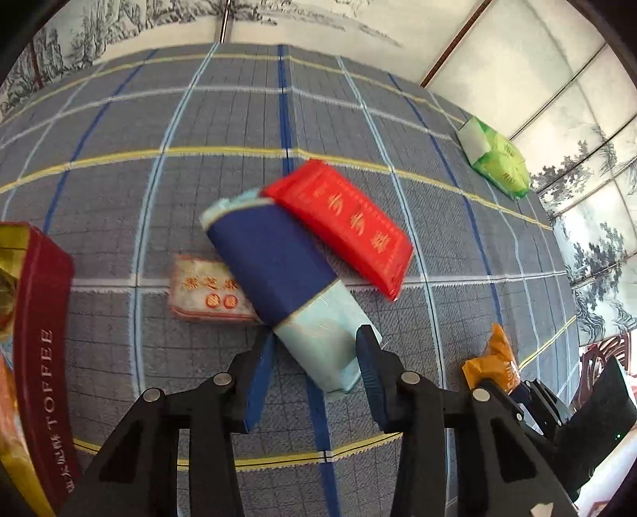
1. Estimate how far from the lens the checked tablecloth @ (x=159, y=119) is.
16.0 cm
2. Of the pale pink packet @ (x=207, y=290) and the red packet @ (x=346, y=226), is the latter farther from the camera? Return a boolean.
true
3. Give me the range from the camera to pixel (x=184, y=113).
17.0 cm
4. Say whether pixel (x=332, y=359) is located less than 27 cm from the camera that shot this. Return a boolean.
true
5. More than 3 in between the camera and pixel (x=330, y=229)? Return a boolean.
true
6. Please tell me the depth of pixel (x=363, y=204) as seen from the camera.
16.3 cm
